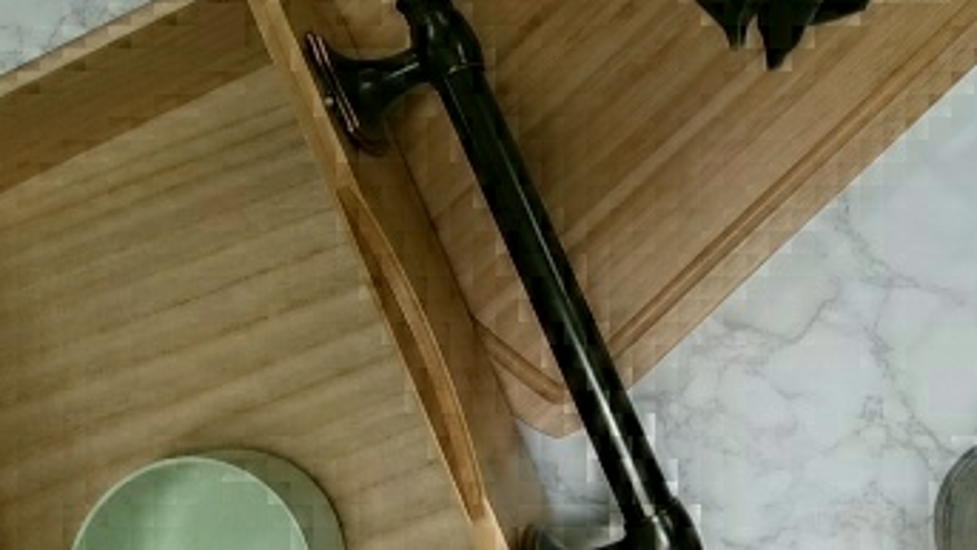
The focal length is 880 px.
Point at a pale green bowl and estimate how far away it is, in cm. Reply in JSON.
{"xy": [206, 508], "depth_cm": 42.6}
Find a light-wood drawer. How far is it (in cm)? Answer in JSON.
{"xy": [143, 252], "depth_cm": 44.5}
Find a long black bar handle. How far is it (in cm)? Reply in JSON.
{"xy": [528, 237], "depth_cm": 36.7}
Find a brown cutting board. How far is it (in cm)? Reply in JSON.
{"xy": [656, 123], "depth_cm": 44.4}
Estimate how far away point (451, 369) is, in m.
0.361
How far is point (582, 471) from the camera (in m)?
0.445
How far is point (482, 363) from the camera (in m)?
0.419
